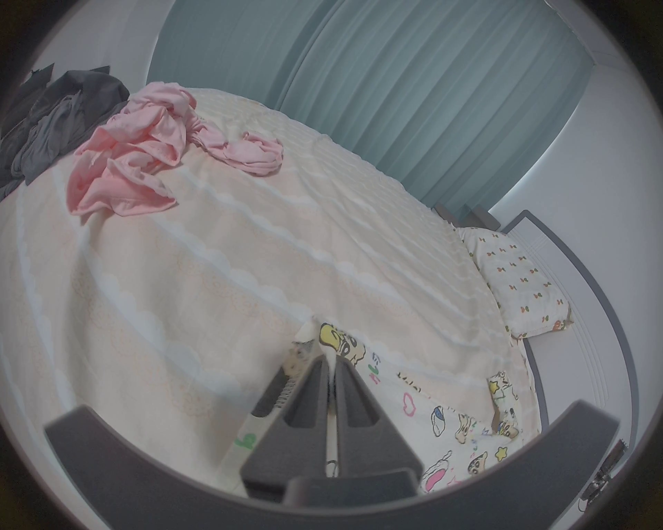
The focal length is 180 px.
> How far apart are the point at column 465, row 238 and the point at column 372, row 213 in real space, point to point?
about 741 mm
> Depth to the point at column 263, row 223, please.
about 193 mm
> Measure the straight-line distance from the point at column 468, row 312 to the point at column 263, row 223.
about 433 mm
